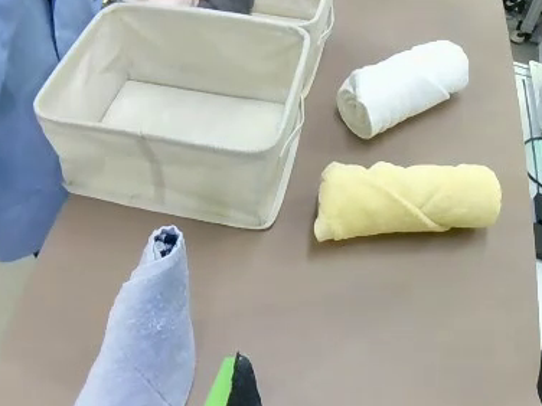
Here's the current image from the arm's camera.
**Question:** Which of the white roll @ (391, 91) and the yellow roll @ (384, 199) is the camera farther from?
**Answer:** white roll

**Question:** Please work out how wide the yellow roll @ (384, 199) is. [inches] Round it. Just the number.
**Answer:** 3

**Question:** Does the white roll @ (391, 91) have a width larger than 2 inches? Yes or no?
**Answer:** yes

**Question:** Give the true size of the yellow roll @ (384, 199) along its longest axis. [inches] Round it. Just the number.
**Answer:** 8

